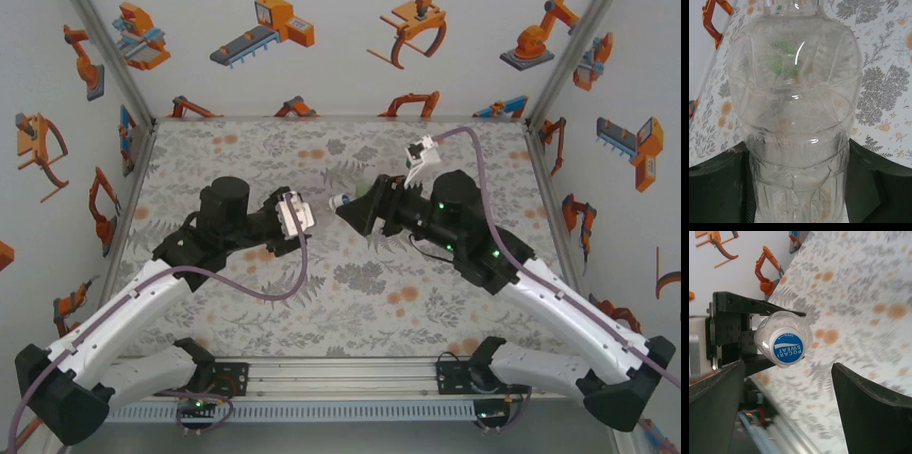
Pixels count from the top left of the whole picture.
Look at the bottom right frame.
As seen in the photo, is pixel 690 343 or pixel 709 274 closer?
pixel 690 343

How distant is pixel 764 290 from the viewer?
814 mm

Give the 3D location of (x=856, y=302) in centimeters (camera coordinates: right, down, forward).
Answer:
(15.4, -11.0, 51.2)

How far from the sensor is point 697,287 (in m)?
0.630

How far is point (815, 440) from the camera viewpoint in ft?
1.466

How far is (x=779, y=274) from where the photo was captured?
82.9 centimetres

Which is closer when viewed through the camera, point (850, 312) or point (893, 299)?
point (893, 299)

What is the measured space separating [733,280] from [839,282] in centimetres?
41.1

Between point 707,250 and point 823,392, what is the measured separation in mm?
603

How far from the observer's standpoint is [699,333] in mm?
196

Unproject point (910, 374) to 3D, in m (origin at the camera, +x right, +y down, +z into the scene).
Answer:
(0.223, 0.064, 0.381)

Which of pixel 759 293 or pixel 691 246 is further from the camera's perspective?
pixel 759 293

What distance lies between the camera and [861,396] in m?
0.091

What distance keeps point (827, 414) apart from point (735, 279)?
0.596 meters

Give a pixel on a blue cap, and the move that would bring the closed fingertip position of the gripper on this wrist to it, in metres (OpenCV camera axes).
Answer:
[789, 349], offset (0.001, -0.013, -0.002)

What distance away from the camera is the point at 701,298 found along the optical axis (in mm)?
656

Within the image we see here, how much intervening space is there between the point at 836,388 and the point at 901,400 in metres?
0.067

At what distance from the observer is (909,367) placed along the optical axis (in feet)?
1.269
